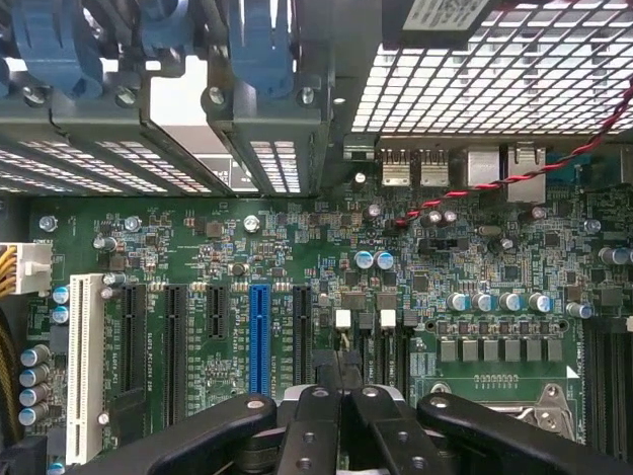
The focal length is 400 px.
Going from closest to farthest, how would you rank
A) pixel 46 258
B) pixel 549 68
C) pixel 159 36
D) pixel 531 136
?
pixel 159 36 < pixel 549 68 < pixel 531 136 < pixel 46 258

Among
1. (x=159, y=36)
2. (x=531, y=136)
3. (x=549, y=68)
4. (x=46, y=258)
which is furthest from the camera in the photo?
(x=46, y=258)

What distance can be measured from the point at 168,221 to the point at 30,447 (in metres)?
0.121

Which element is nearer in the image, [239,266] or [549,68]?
[549,68]

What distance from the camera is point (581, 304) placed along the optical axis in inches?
7.69

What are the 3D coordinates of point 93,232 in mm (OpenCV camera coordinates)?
(-111, -3, 197)

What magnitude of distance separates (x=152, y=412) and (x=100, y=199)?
108 millimetres

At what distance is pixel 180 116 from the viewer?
9.4 cm

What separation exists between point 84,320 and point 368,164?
0.492ft

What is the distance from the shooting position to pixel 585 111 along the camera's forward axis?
0.140 meters

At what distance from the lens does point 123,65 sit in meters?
0.087

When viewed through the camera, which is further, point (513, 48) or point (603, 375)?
point (603, 375)

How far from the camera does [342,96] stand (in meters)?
0.126

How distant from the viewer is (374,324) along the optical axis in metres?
0.187

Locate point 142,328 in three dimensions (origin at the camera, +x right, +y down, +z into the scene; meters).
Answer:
(-0.085, 0.044, 0.193)

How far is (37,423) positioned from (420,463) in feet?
0.649

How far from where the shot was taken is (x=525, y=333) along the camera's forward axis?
7.73 inches

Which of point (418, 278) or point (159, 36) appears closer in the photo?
point (159, 36)

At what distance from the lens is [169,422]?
19.0 cm

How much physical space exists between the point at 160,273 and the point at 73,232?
1.90 inches

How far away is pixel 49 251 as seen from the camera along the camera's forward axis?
19.3 centimetres

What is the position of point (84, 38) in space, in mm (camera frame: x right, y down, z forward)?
(-46, -40, 79)

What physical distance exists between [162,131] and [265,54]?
36mm
